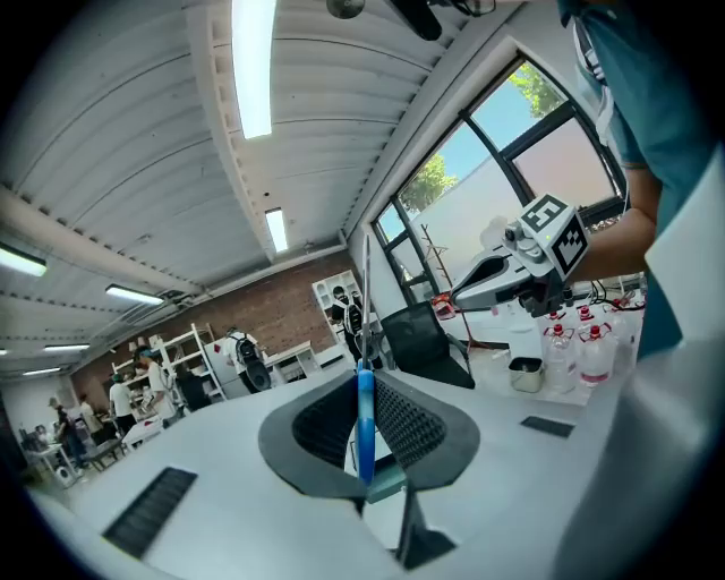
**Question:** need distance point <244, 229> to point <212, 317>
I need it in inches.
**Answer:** They're about 100.0 inches apart.

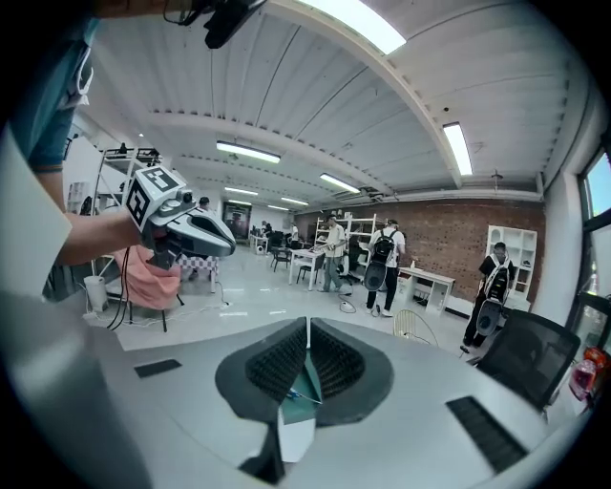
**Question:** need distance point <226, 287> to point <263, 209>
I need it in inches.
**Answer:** They're about 158.6 inches apart.

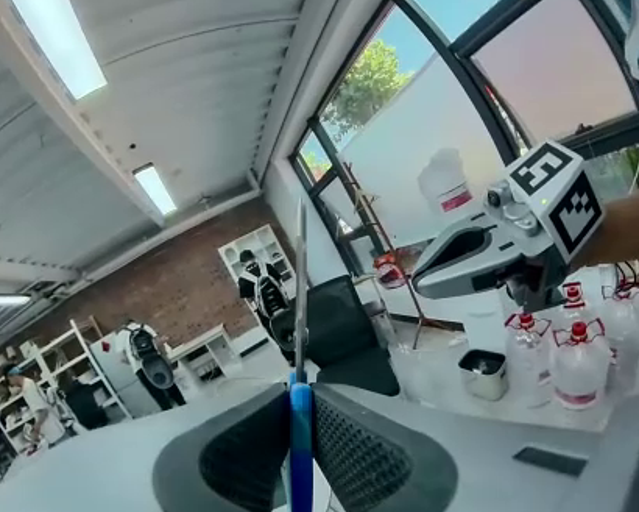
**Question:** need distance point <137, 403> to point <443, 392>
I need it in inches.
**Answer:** They're about 172.8 inches apart.

